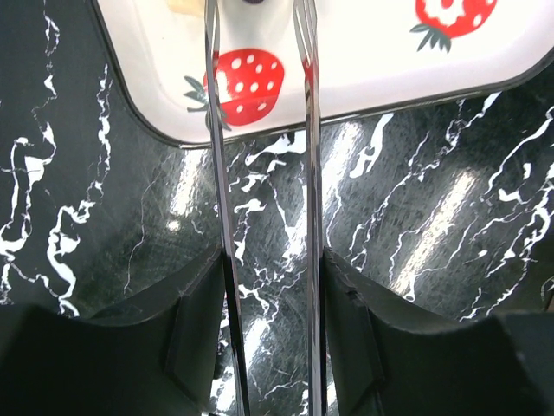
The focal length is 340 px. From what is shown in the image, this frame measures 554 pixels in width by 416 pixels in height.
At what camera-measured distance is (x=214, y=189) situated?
24.3 centimetres

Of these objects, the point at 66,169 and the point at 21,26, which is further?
the point at 66,169

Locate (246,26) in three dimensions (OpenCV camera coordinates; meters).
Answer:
(-0.019, -0.109, 0.198)

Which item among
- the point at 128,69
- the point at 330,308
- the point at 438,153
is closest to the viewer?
the point at 330,308

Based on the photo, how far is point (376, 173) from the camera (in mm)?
236

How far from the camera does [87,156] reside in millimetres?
235

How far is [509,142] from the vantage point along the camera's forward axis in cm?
22.6

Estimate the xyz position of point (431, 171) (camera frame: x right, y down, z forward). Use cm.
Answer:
(10.7, -2.8, 23.5)

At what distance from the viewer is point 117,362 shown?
0.052 meters

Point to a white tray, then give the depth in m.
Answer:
(372, 61), 0.203 m

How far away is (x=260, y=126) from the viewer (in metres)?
0.210

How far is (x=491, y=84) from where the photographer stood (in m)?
0.195

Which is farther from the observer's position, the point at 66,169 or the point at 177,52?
the point at 66,169

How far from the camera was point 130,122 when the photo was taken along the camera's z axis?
0.740 ft

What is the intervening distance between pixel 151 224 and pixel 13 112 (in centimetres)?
11.6

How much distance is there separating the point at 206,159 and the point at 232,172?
0.020 metres

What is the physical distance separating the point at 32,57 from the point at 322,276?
0.738 feet

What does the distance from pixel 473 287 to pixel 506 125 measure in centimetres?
12.9
